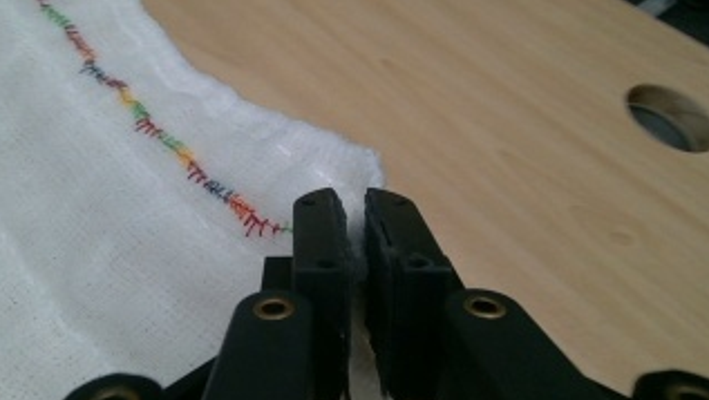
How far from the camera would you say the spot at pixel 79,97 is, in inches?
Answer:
6
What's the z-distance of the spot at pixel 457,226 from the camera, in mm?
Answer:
205
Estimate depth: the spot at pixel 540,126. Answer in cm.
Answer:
25
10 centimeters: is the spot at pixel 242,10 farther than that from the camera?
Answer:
Yes
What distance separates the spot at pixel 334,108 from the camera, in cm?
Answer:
23
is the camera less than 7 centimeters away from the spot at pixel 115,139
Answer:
No
